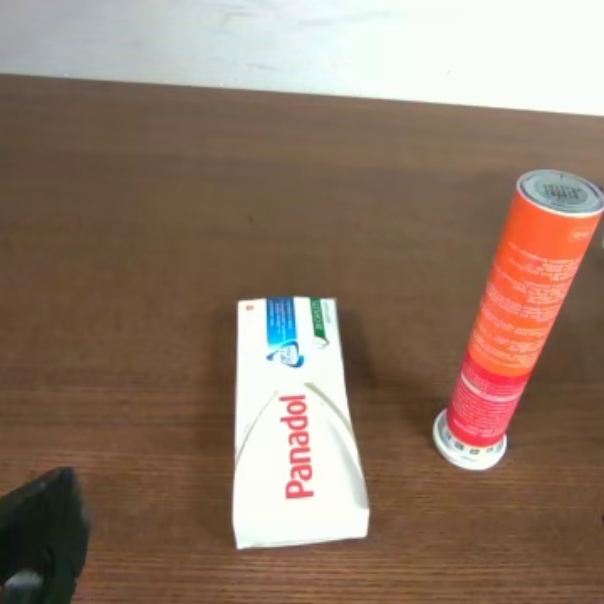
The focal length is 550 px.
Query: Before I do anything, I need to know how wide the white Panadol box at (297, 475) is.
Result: Close to 4.7 centimetres.
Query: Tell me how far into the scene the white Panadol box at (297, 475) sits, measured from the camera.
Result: Close to 21.0 centimetres.
